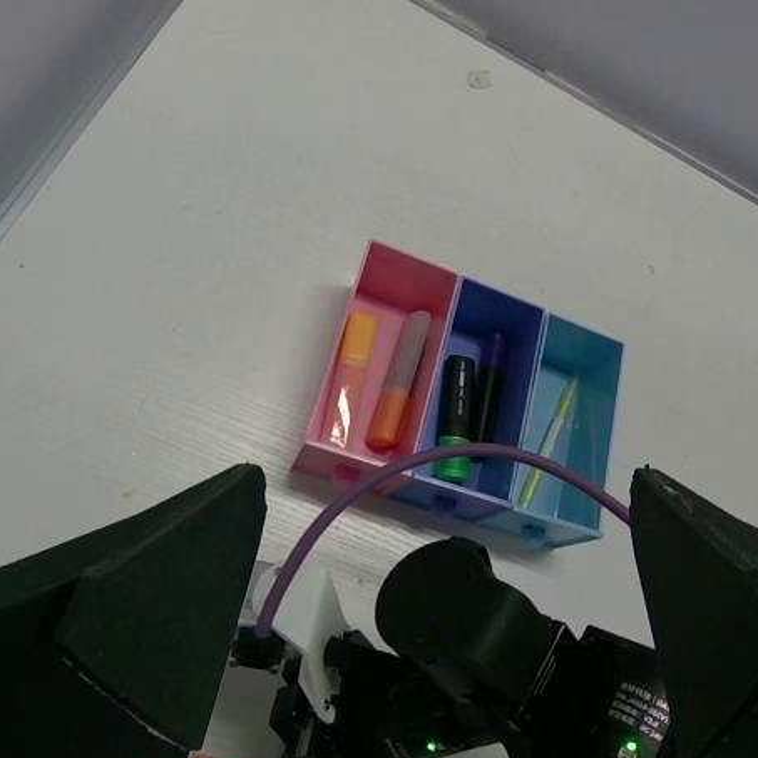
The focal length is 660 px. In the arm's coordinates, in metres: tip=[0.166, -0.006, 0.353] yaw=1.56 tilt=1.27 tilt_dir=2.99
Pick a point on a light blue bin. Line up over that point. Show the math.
Light blue bin: pixel (601, 419)
Where the gripper would land: (261, 596)
Error right in the picture ≈ 0.243 m
Error up in the picture ≈ 0.143 m
Picture right, in the arm's axes = (cos(yaw), sin(yaw)) = (cos(1.56), sin(1.56)) = (0.011, 1.000)
Picture up, in the arm's axes = (-sin(yaw), cos(yaw)) = (-1.000, 0.011)
Move = error right * picture right + error up * picture up = 0.243 * (0.011, 1.000) + 0.143 * (-1.000, 0.011) = (-0.140, 0.245) m
Goal = tip + move = (0.166, -0.006) + (-0.140, 0.245) = (0.026, 0.239) m
Length of the move = sqrt((-0.140)^2 + 0.245^2) = 0.282 m
Lined up before the move (within 0.02 m)? 0.282 >= 0.02, so no
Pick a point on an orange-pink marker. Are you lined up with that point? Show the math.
Orange-pink marker: pixel (397, 385)
Where the gripper would land: (261, 596)
Error right in the picture ≈ 0.082 m
Error up in the picture ≈ 0.161 m
Picture right, in the arm's axes = (cos(yaw), sin(yaw)) = (cos(1.56), sin(1.56)) = (0.011, 1.000)
Picture up, in the arm's axes = (-sin(yaw), cos(yaw)) = (-1.000, 0.011)
Move = error right * picture right + error up * picture up = 0.082 * (0.011, 1.000) + 0.161 * (-1.000, 0.011) = (-0.160, 0.084) m
Goal = tip + move = (0.166, -0.006) + (-0.160, 0.084) = (0.006, 0.078) m
Length of the move = sqrt((-0.160)^2 + 0.084^2) = 0.181 m
Lined up (within 0.02 m)? 0.181 >= 0.02, so no
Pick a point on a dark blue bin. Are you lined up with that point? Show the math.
Dark blue bin: pixel (512, 307)
Where the gripper would land: (261, 596)
Error right in the picture ≈ 0.163 m
Error up in the picture ≈ 0.226 m
Picture right, in the arm's axes = (cos(yaw), sin(yaw)) = (cos(1.56), sin(1.56)) = (0.011, 1.000)
Picture up, in the arm's axes = (-sin(yaw), cos(yaw)) = (-1.000, 0.011)
Move = error right * picture right + error up * picture up = 0.163 * (0.011, 1.000) + 0.226 * (-1.000, 0.011) = (-0.224, 0.165) m
Goal = tip + move = (0.166, -0.006) + (-0.224, 0.165) = (-0.058, 0.159) m
Length of the move = sqrt((-0.224)^2 + 0.165^2) = 0.278 m
Lined up (within 0.02 m)? 0.278 >= 0.02, so no
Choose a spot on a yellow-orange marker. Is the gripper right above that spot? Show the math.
Yellow-orange marker: pixel (357, 348)
Where the gripper would land: (261, 596)
Error right in the picture ≈ 0.049 m
Error up in the picture ≈ 0.188 m
Picture right, in the arm's axes = (cos(yaw), sin(yaw)) = (cos(1.56), sin(1.56)) = (0.011, 1.000)
Picture up, in the arm's axes = (-sin(yaw), cos(yaw)) = (-1.000, 0.011)
Move = error right * picture right + error up * picture up = 0.049 * (0.011, 1.000) + 0.188 * (-1.000, 0.011) = (-0.187, 0.051) m
Goal = tip + move = (0.166, -0.006) + (-0.187, 0.051) = (-0.021, 0.045) m
Length of the move = sqrt((-0.187)^2 + 0.051^2) = 0.194 m
Lined up (within 0.02 m)? 0.194 >= 0.02, so no
